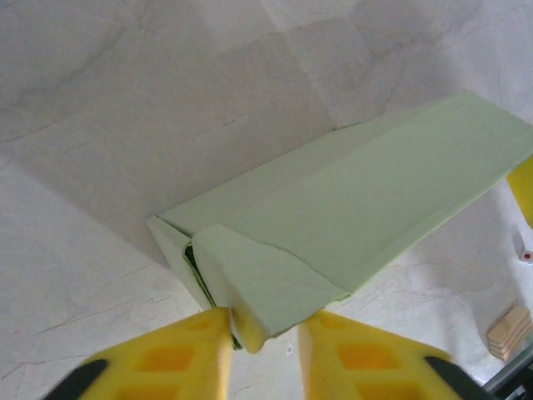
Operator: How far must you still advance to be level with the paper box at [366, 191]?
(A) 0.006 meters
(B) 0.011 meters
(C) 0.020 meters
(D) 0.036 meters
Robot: D
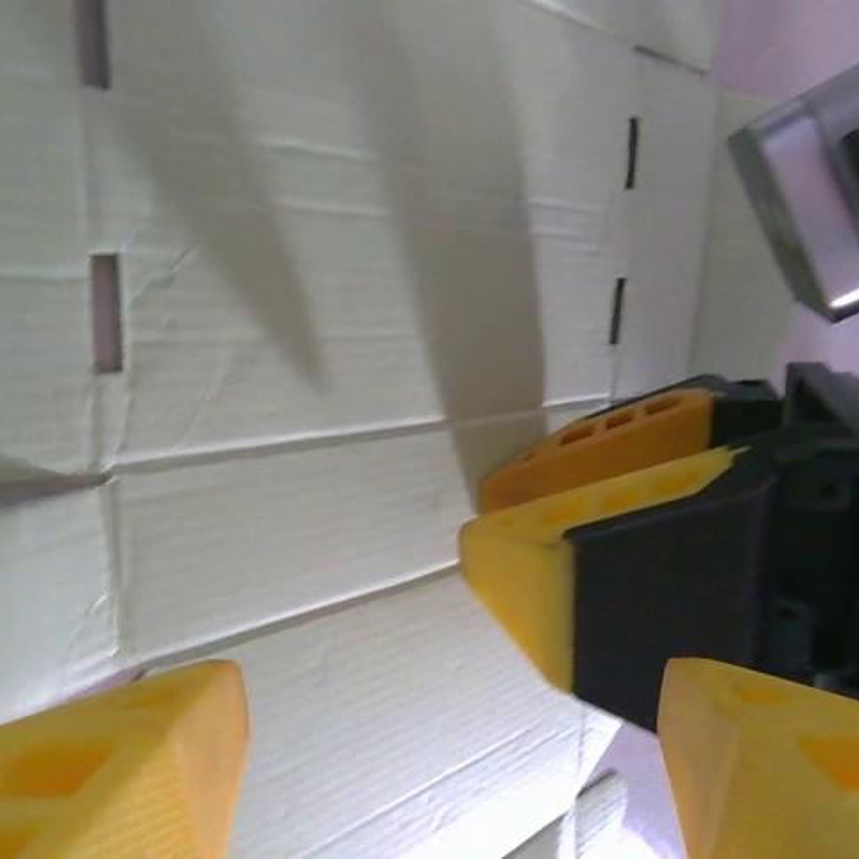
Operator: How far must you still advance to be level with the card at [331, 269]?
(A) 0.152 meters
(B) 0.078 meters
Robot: B
